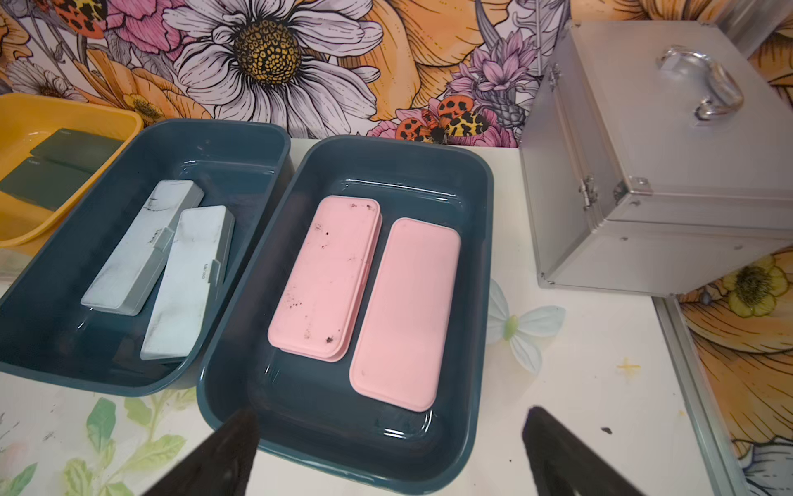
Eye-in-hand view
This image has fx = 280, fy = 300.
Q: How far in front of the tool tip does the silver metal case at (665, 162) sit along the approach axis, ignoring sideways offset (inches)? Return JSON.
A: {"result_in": 6.7}
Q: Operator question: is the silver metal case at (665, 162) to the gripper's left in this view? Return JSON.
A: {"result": false}
